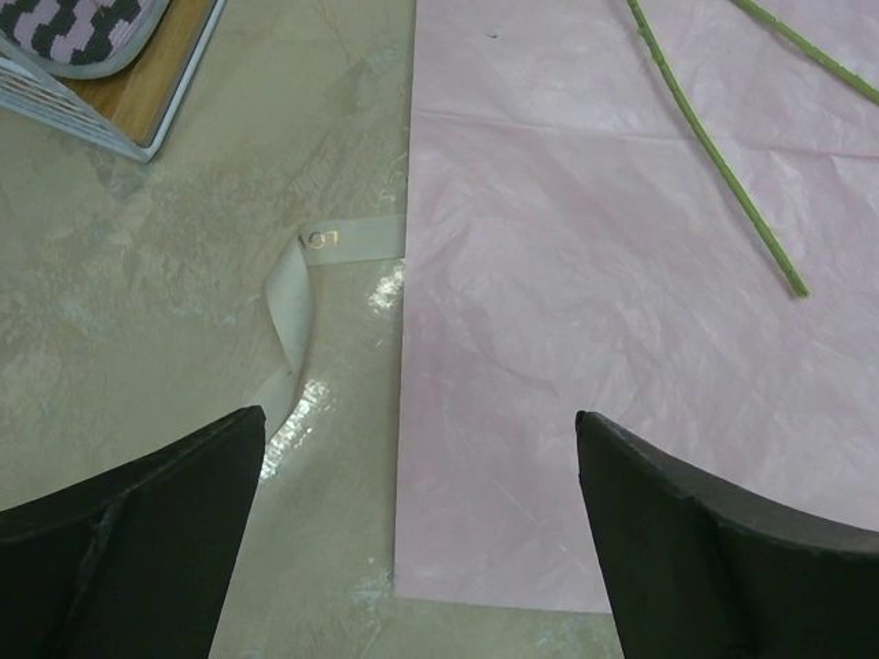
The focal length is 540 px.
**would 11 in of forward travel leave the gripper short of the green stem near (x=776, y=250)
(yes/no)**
No.

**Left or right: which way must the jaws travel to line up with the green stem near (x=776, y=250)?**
Right.

